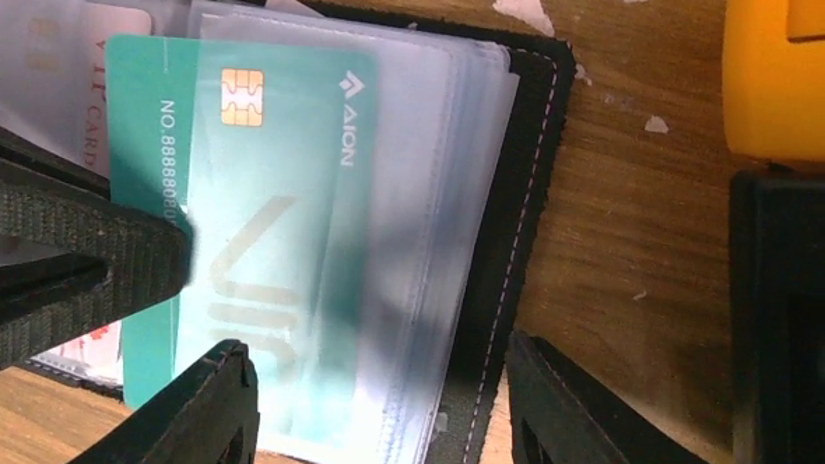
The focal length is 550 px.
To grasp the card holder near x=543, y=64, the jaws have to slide right.
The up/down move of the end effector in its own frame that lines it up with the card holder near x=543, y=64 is 4.5 centimeters up.
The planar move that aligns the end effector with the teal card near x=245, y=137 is 2.7 centimeters left and 3.2 centimeters up.
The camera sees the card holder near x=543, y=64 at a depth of 10.8 centimeters.
